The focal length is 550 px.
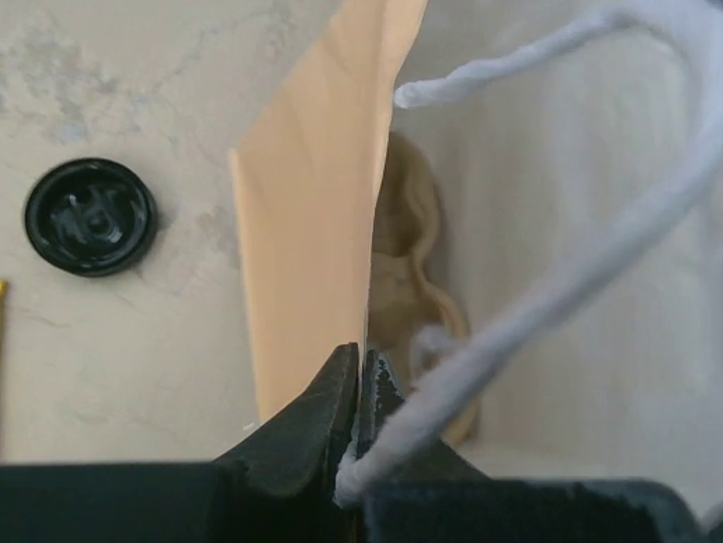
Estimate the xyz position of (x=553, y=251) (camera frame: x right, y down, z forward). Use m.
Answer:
(0.151, -0.016, 0.422)

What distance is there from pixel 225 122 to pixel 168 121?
0.163 ft

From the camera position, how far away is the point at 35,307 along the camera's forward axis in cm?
43.5

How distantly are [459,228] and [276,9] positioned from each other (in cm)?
26.8

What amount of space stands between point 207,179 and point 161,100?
8.9cm

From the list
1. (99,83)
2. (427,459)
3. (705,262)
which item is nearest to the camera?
(427,459)

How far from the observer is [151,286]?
43.4 cm

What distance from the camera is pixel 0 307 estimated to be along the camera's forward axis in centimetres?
43.0

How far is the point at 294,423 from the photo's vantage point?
9.1 cm

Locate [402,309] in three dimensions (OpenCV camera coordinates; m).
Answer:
(0.027, 0.026, 0.365)

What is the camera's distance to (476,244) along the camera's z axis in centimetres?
42.1

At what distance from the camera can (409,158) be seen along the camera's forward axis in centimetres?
39.4

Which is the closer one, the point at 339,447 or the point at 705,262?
the point at 339,447

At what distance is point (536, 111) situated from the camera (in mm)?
452

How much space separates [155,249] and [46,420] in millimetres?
147

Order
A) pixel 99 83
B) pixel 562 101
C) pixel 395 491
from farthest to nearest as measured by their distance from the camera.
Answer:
pixel 99 83
pixel 562 101
pixel 395 491

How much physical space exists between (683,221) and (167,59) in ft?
1.524

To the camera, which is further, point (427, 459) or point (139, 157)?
point (139, 157)

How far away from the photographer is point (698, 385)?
0.396 metres

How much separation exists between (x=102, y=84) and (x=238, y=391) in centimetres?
29.7

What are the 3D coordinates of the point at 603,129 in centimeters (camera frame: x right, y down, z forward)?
(20.5, -12.0, 44.8)

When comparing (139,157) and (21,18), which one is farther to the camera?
(21,18)

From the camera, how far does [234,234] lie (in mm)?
443
